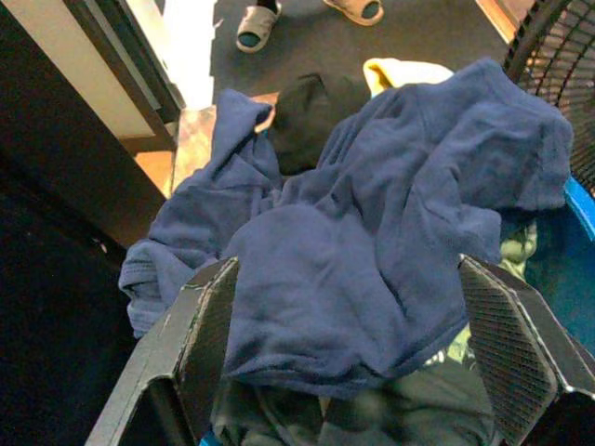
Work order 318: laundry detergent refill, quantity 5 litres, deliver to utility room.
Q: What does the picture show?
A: A gripper is held over a pile of crumpled clothes, with footwear on the dark floor beyond.
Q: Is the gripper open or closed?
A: The gripper is open.
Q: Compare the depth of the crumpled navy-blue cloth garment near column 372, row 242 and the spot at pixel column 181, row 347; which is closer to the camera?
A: spot at pixel column 181, row 347
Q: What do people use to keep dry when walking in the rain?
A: An umbrella or raincoat
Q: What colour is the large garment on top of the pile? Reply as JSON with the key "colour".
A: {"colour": "navy blue"}
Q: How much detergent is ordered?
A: The order is for 5 litres of detergent.
